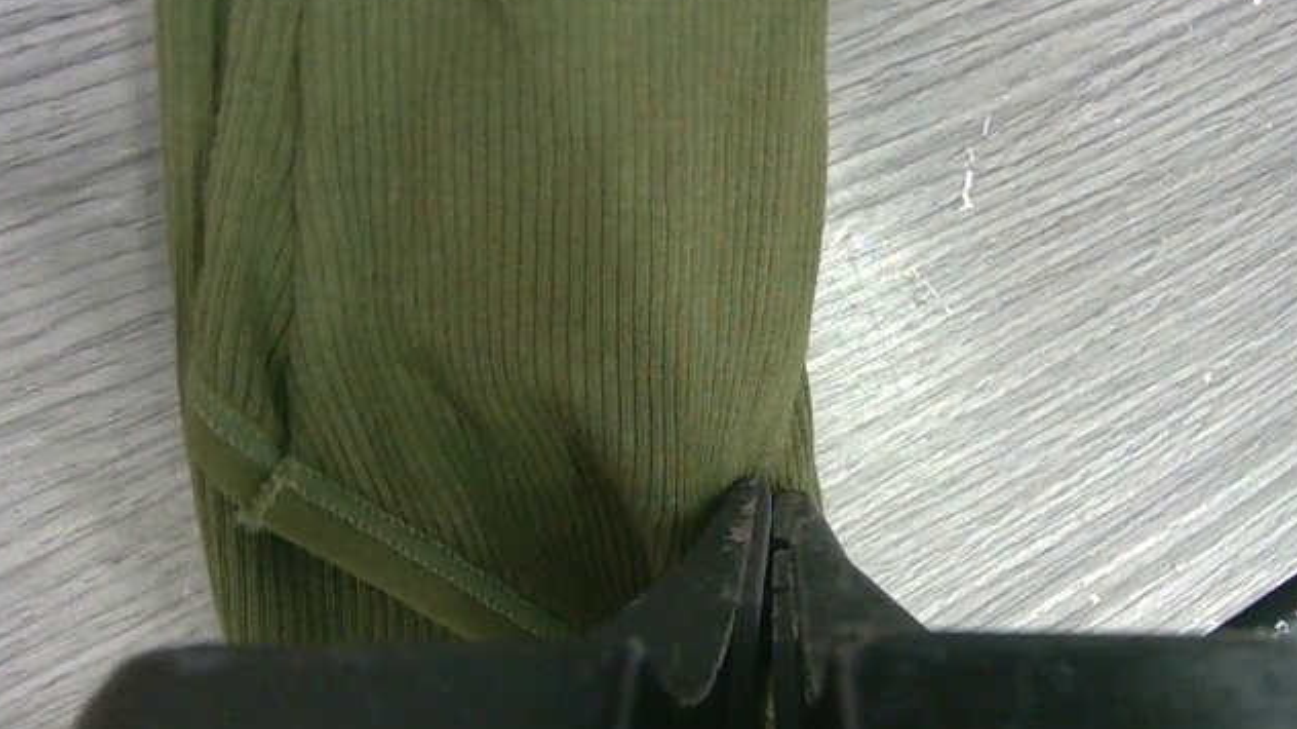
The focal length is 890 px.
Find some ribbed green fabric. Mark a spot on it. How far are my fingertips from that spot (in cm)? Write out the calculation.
Where the fingertips would meet: pixel (766, 508), depth: about 14.9 cm
Ribbed green fabric: pixel (495, 89), depth: about 12.5 cm
Forward = object depth - fingertip depth = 12.5 - 14.9 = -2.4 cm
Right of the fingertips: about -3.8 cm
Down from the fingertips: about -6.2 cm
Straight-line distance = sqrt(forward^2 + right^2 + down^2) = sqrt((-2.4)^2 + (-3.8)^2 + (-6.2)^2) = 7.7 cm
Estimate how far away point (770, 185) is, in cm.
14.2
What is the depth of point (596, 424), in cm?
13.5
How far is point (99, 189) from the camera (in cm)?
11.4
